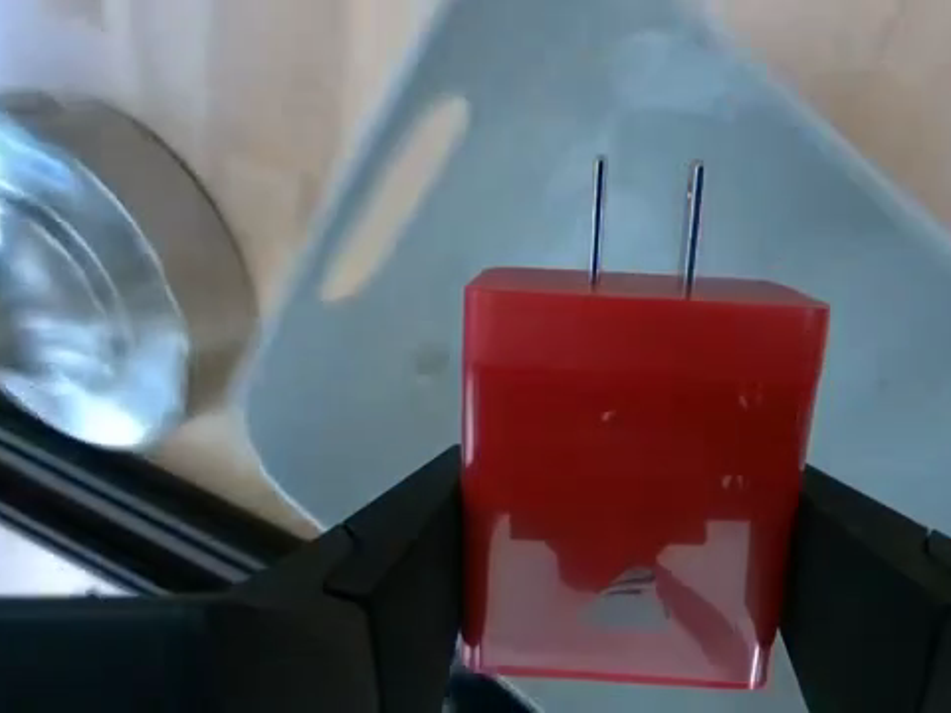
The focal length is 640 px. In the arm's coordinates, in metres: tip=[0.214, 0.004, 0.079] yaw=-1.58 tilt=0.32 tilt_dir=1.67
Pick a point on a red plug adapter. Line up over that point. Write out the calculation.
Red plug adapter: at (634, 476)
Going straight down, the gripper lands at: (610, 474)
Gap right in the image ≈ 0.008 m
Gap up in the image ≈ 0.014 m
Image right, in the arm's axes = (cos(yaw), sin(yaw)) = (cos(-1.58), sin(-1.58)) = (-0.009, -1.000)
Image up, in the arm's axes = (-sin(yaw), cos(yaw)) = (1.000, -0.009)
Move = gap right × image right + gap up × image up = 0.008 × (-0.009, -1.000) + 0.014 × (1.000, -0.009) = (0.014, -0.008) m
Goal = tip + move = (0.214, 0.004) + (0.014, -0.008) = (0.228, -0.004) m
Distance to move = √(0.014² + (-0.008)²) = 0.016 m
Lined up before moving (within 0.02 m)? 0.016 < 0.02, so yes
